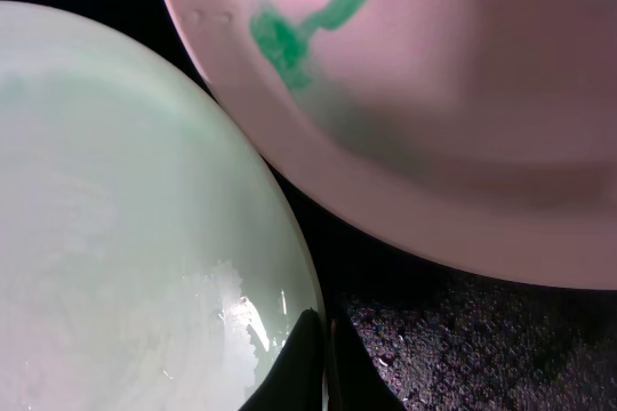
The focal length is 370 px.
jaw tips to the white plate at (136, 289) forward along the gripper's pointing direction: 3.1 cm
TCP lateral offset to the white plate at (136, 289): left: 6.3 cm
